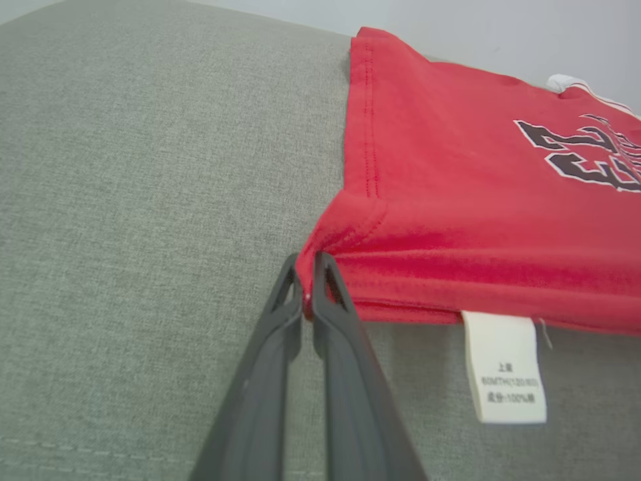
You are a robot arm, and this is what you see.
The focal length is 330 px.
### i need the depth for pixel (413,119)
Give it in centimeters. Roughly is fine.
21 centimeters

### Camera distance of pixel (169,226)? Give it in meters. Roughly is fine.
0.14 meters

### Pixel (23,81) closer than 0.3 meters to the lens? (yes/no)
Yes

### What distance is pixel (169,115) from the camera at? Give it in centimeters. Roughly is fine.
18 centimeters

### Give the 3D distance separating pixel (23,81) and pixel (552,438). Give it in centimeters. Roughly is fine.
33 centimeters

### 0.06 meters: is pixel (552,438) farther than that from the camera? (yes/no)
Yes

